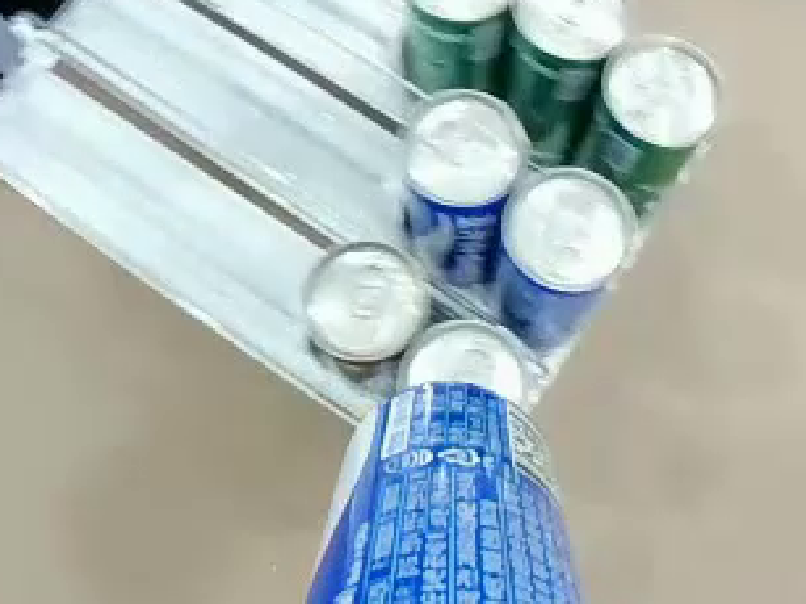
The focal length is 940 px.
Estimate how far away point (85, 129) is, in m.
0.521
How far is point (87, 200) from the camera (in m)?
0.514
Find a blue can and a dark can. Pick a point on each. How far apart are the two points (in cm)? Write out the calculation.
Blue can: at (463, 145), depth: about 37.6 cm
Dark can: at (568, 1), depth: about 38.5 cm
Offset in the image plane: about 8.2 cm
Depth offset = 38.5 - 37.6 = 0.9 cm
Distance = sqrt(offset in the image plane^2 + depth offset^2) = sqrt(8.2^2 + 0.9^2) = 8.2 cm
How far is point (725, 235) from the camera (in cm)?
51.7
